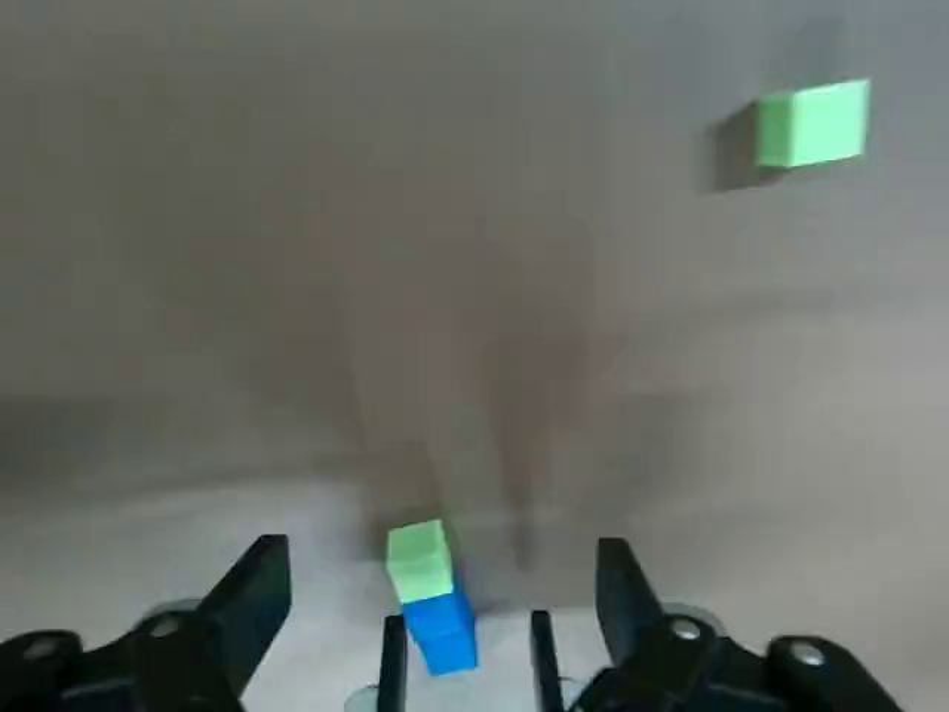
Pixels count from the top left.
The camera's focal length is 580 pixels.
How far must the jaws travel forward to reach the level of the green cube?
1. 2.4 cm
2. 1.2 cm
3. 0.6 cm
Answer: 1
What is the two-direction offset between the gripper axis and the green cube?
1. 10.3 cm left / 11.8 cm up
2. 10.3 cm left / 11.8 cm down
3. 10.3 cm right / 11.8 cm down
4. 10.3 cm right / 11.8 cm up
Answer: 4
